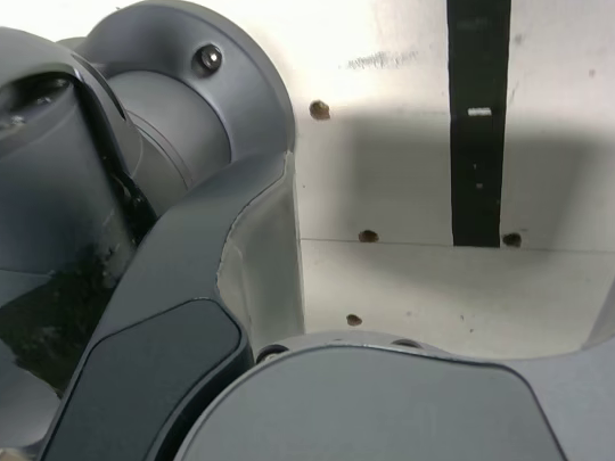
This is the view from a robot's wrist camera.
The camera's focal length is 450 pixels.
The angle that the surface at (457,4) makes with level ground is 0°.
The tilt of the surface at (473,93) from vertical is 89°.
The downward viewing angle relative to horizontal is 46°.
